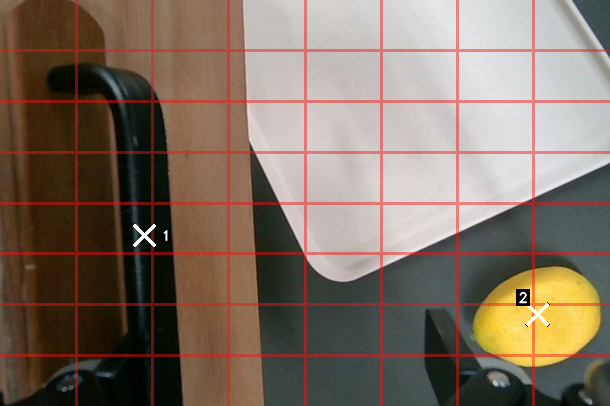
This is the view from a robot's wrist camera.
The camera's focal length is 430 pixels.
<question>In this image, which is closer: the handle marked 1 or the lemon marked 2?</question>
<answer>The handle.</answer>
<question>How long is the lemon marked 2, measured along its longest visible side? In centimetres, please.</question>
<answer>About 8.2cm.</answer>
